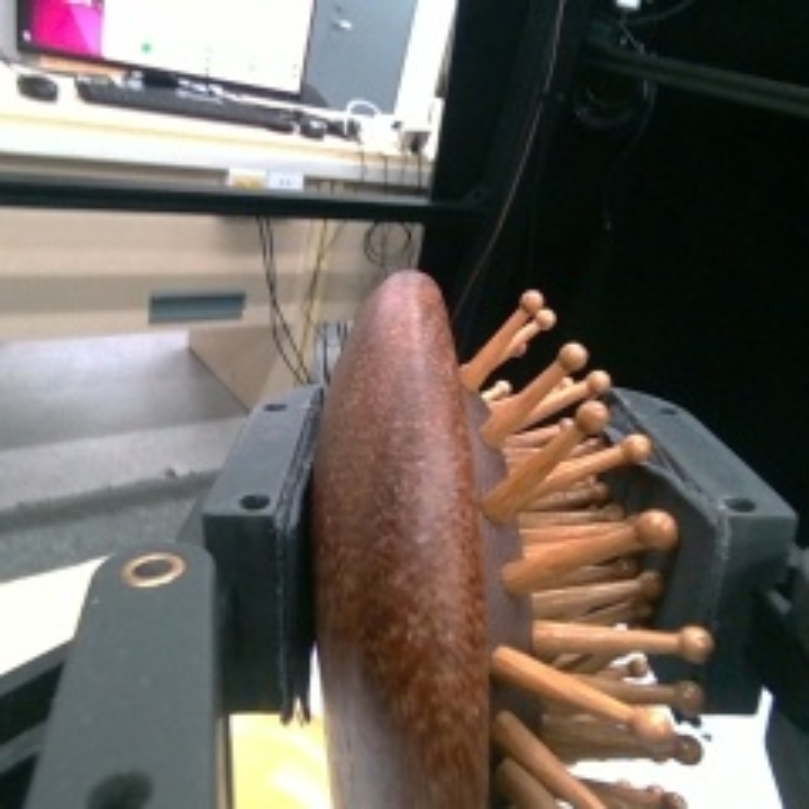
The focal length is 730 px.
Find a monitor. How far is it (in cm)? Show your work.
Position in the image: (230, 42)
Endpoints: (21, 48), (305, 48)
Apparent span = 305 - 21 = 284 px
Real span ≈ 60.7 cm
Depth = focal length · real span / apparent span = 730 · 60.7 / 284 = 156.0 cm
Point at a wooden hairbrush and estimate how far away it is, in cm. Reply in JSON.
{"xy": [429, 500], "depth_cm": 7.4}
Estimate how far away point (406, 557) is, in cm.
7.1
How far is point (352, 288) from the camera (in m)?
1.77
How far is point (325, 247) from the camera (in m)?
1.67
